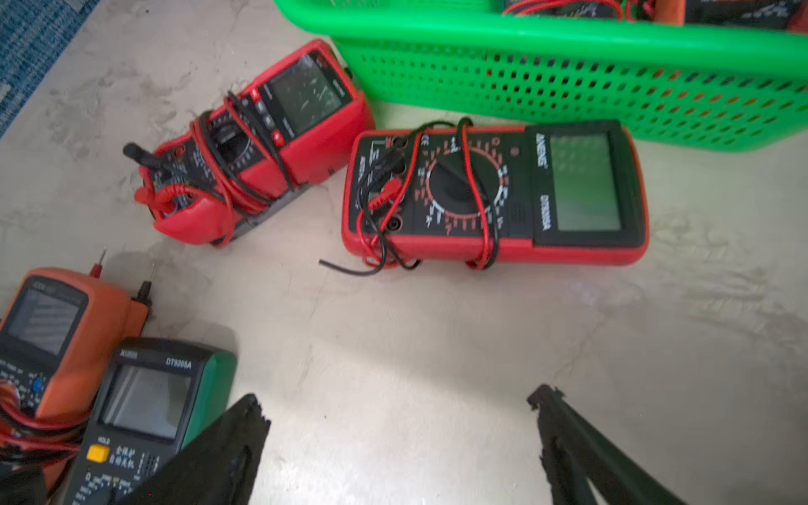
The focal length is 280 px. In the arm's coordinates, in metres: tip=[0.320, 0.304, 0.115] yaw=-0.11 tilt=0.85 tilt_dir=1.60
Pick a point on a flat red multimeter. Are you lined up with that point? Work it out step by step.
Flat red multimeter: at (493, 196)
Spot straight below the gripper: (425, 393)
Offset right in the picture ≈ 0.050 m
Offset up in the picture ≈ 0.107 m
Picture right, in the arm's axes = (cos(yaw), sin(yaw)) = (cos(-0.11), sin(-0.11)) = (0.994, -0.110)
Picture up, in the arm's axes = (-sin(yaw), cos(yaw)) = (0.110, 0.994)
Move = offset right × picture right + offset up × picture up = 0.050 × (0.994, -0.110) + 0.107 × (0.110, 0.994) = (0.061, 0.101) m
New position = tip + move = (0.320, 0.304) + (0.061, 0.101) = (0.381, 0.405) m
Length of the move = √(0.061² + 0.101²) = 0.118 m
Lined up (within 0.02 m)? 0.118 ≥ 0.02, so no
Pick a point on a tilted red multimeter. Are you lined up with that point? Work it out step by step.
Tilted red multimeter: at (262, 144)
Spot straight below the gripper: (425, 393)
Offset right in the picture ≈ -0.106 m
Offset up in the picture ≈ 0.150 m
Picture right, in the arm's axes = (cos(yaw), sin(yaw)) = (cos(-0.11), sin(-0.11)) = (0.994, -0.110)
Picture up, in the arm's axes = (-sin(yaw), cos(yaw)) = (0.110, 0.994)
Move = offset right × picture right + offset up × picture up = -0.106 × (0.994, -0.110) + 0.150 × (0.110, 0.994) = (-0.089, 0.161) m
New position = tip + move = (0.320, 0.304) + (-0.089, 0.161) = (0.231, 0.465) m
Length of the move = √((-0.089)² + 0.161²) = 0.184 m
Lined up (within 0.02 m)? 0.184 ≥ 0.02, so no
